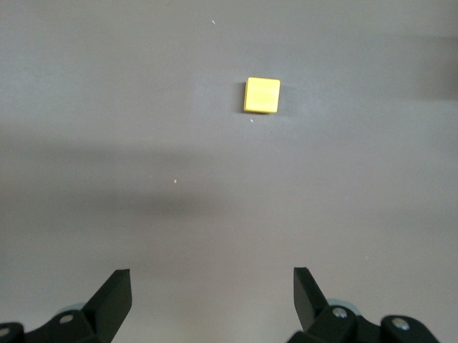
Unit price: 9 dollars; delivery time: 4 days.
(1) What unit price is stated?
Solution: 9 dollars.
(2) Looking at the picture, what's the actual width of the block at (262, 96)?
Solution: 56 mm
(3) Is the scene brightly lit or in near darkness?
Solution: Brightly lit.
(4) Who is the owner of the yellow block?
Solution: The photo does not provide any means of telling who owns it.
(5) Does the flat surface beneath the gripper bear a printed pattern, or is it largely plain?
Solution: The surface is largely plain, with only faint shadows and a few tiny specks.
